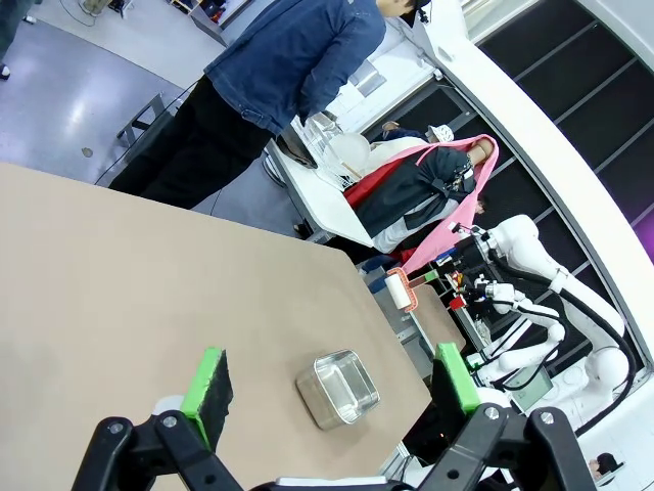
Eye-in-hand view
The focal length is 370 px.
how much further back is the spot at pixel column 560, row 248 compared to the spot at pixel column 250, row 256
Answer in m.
by 2.93 m
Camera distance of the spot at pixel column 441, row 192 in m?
Roughly 1.95 m.
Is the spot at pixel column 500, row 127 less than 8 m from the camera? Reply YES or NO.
YES
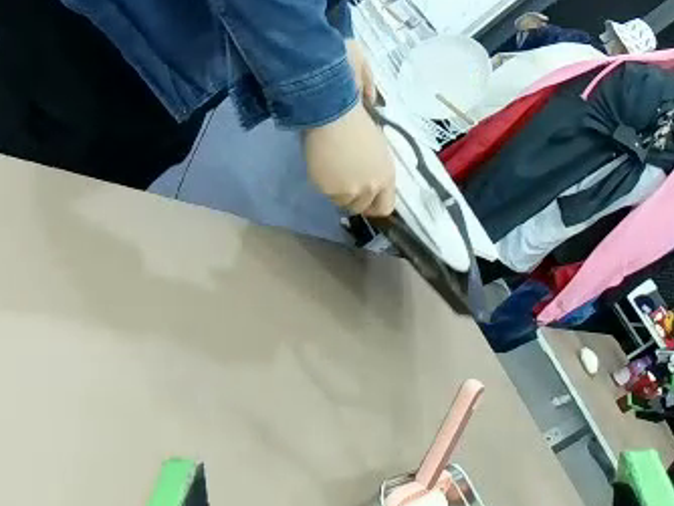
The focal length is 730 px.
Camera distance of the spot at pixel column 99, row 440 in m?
Roughly 0.47 m.
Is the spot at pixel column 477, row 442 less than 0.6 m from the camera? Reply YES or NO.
NO
